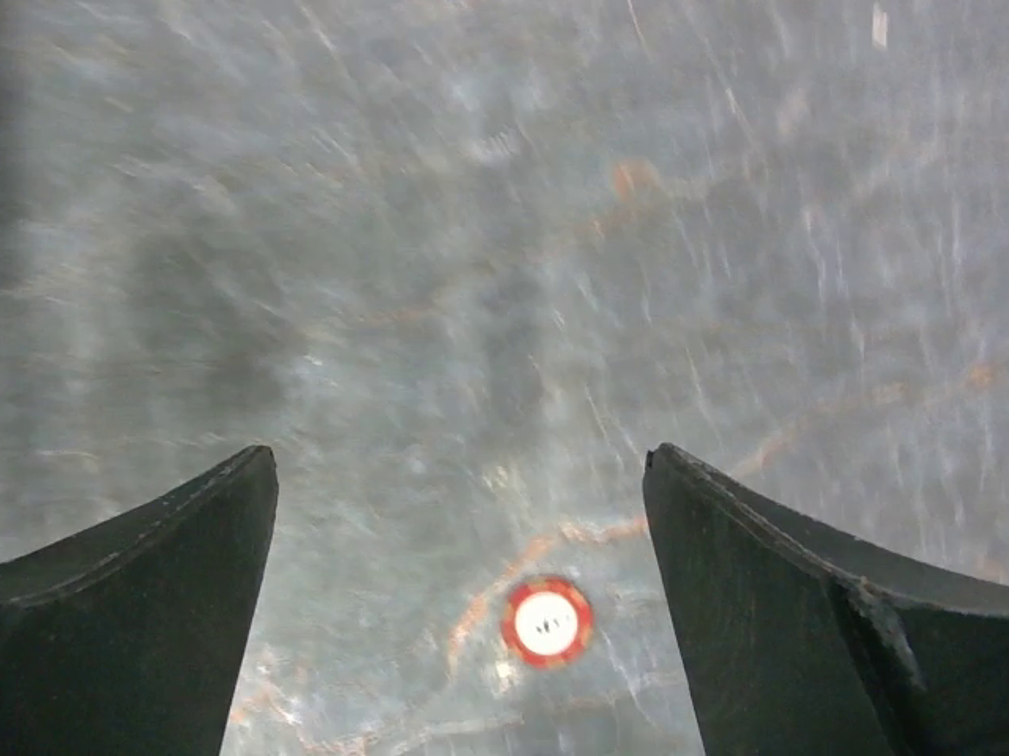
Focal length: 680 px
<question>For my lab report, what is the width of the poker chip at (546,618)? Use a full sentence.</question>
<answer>The breadth of the poker chip at (546,618) is about 3.9 centimetres.</answer>
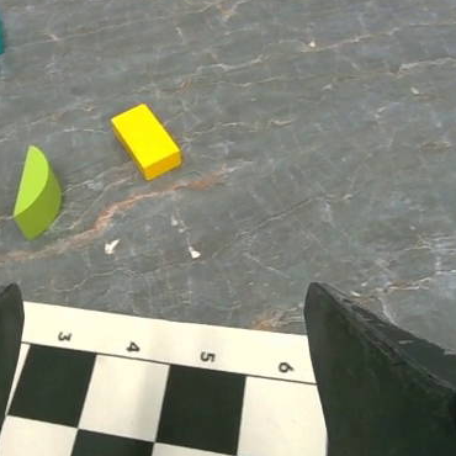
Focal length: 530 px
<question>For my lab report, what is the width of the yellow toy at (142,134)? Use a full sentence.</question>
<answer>The breadth of the yellow toy at (142,134) is about 2.6 centimetres.</answer>
